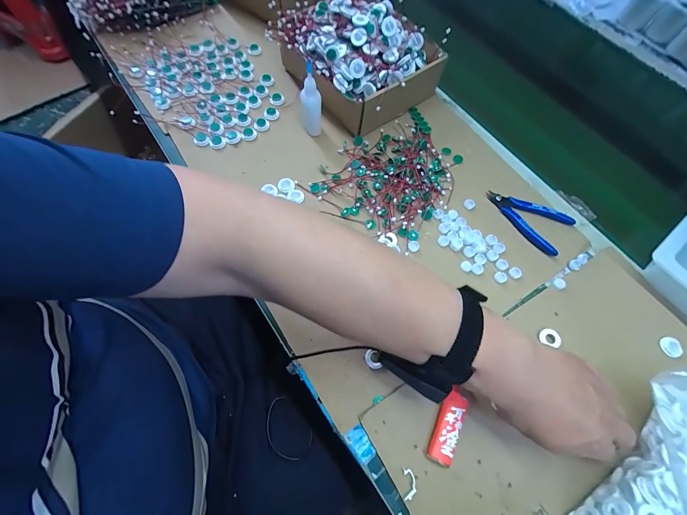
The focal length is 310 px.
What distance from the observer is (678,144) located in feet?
2.10

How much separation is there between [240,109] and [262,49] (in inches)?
5.76

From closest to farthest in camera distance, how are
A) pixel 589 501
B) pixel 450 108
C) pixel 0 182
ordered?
pixel 0 182, pixel 589 501, pixel 450 108

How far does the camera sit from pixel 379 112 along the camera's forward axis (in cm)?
46.0

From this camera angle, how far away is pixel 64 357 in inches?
9.64

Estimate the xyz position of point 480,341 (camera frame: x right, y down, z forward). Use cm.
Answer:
(10.4, 6.4, 23.7)

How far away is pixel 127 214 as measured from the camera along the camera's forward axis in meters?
0.17

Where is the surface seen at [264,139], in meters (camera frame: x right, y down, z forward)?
(-0.121, -0.181, 0.479)

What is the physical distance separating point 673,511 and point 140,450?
1.586 feet

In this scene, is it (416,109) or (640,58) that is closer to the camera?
(416,109)

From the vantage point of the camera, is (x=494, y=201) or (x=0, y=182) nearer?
(x=0, y=182)

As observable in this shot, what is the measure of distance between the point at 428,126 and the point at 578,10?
0.52 meters

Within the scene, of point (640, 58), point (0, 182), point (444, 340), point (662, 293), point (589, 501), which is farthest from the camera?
point (640, 58)

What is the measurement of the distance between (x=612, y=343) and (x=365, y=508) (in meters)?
0.79

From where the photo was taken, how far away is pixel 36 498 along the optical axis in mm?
211

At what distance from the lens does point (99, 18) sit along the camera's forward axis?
0.52 meters

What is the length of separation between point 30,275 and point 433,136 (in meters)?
0.49

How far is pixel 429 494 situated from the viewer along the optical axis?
30.5cm

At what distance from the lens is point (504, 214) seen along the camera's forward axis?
0.44m

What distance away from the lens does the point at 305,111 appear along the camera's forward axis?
0.46 metres

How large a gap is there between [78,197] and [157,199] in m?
0.03

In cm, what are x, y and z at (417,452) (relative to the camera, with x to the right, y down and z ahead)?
(7.6, 19.9, 31.8)

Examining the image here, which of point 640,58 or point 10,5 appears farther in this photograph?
point 10,5
